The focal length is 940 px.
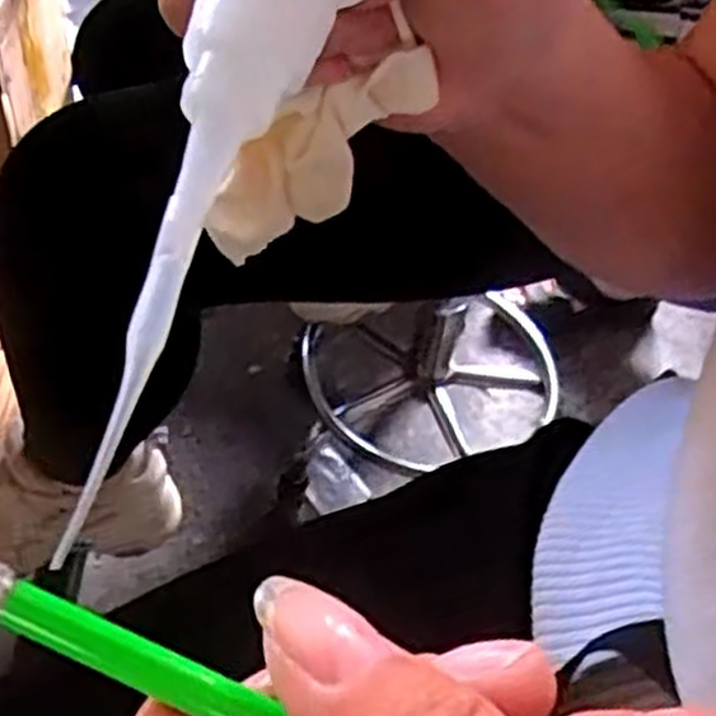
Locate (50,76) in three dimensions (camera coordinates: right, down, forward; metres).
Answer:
(-0.406, -0.370, 1.172)

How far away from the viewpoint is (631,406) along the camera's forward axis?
446 mm

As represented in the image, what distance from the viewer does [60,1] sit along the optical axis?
5.338 feet

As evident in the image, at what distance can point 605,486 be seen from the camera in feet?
1.322

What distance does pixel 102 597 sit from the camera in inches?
40.71

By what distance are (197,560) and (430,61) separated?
0.933 meters

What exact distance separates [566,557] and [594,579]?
17mm

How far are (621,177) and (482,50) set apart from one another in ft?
0.323

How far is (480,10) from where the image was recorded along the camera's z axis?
7.79 inches

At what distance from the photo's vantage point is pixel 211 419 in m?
1.134

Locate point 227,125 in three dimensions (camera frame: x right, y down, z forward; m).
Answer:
(-0.019, -0.034, 0.135)

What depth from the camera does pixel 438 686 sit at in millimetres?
129

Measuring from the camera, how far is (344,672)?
0.428ft

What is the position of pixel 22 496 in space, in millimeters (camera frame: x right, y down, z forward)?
(-273, 111, 762)

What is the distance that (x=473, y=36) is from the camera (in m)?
0.205
